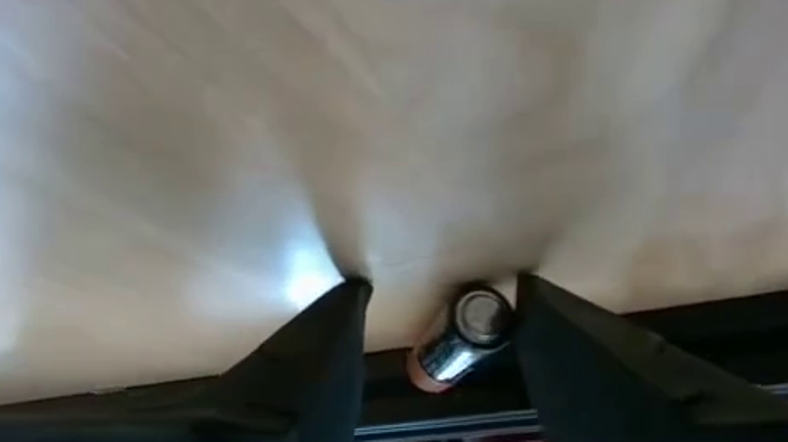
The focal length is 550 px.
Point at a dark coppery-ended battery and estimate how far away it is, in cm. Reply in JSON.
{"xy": [466, 336], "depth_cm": 10.4}
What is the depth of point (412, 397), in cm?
14.6
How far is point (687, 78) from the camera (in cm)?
5.2
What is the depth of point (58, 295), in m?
0.10
